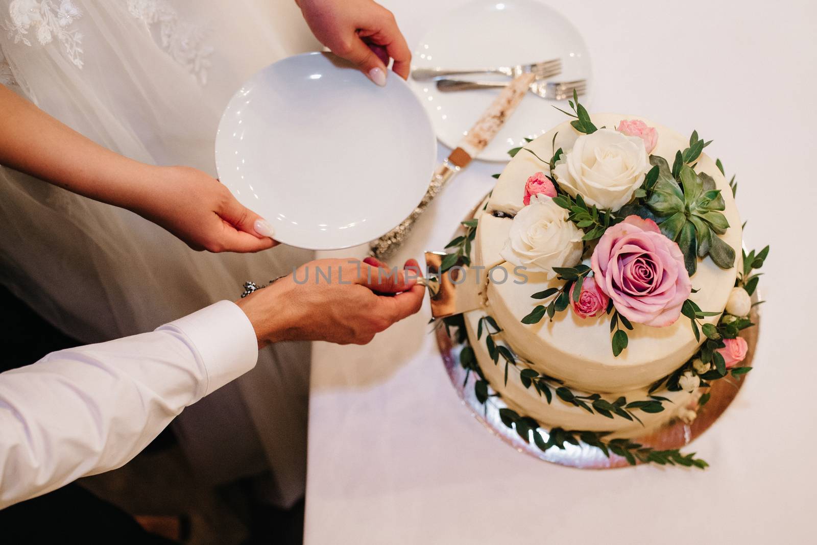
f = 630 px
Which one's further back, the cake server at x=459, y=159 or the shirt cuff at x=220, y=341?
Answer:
Between the cake server at x=459, y=159 and the shirt cuff at x=220, y=341, the greater distance from the camera belongs to the cake server.
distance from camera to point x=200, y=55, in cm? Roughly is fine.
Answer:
From the viewpoint of this photo, point x=200, y=55 is 64 cm away.
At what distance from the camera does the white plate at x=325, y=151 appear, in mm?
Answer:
From the viewpoint of this photo, the white plate at x=325, y=151 is 623 mm away.
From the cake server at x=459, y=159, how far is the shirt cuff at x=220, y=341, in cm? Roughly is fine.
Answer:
A straight line from the cake server at x=459, y=159 to the shirt cuff at x=220, y=341 would be 31 cm long.
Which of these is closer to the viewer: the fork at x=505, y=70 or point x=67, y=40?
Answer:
Measured from the camera, the closer of the fork at x=505, y=70 and point x=67, y=40 is point x=67, y=40.
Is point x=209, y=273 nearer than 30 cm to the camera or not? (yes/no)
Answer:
no
